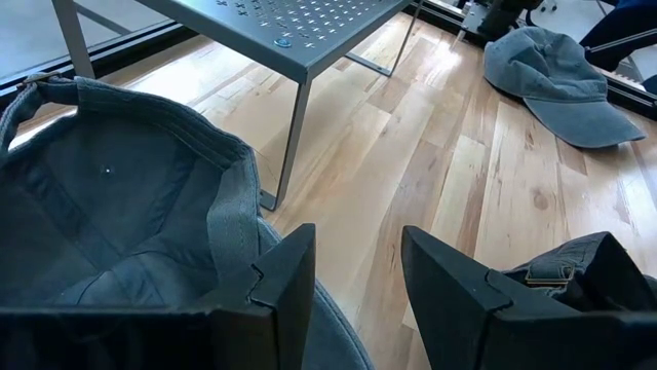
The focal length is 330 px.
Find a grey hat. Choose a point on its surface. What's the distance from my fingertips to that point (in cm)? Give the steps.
Where the fingertips would meet: pixel (361, 245), depth ~ 11.0 cm
Grey hat: pixel (537, 67), depth ~ 54.3 cm
Ahead = object depth - fingertip depth = 54.3 - 11.0 = 43.3 cm
Right of the fingertips ~ 33.1 cm
Down from the fingertips ~ -21.7 cm
Total distance = sqrt(ahead**2 + right**2 + down**2) = sqrt(43.3**2 + 33.1**2 + (-21.7)**2) = 58.7 cm
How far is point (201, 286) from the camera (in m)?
0.22
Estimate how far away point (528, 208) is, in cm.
37.6
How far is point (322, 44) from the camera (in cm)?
20.9
